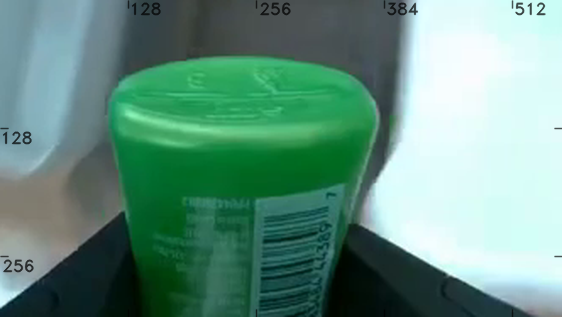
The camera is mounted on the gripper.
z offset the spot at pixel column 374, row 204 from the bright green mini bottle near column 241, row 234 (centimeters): 19.9
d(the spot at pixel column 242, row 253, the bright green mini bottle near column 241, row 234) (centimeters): 0.3
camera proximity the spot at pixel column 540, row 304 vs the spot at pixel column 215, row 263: spot at pixel column 215, row 263
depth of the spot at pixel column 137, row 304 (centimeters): 8.9
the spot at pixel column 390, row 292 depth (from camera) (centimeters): 7.5
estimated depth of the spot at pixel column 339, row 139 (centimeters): 7.4
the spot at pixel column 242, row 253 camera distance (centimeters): 7.5
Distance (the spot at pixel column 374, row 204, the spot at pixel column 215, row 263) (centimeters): 20.4
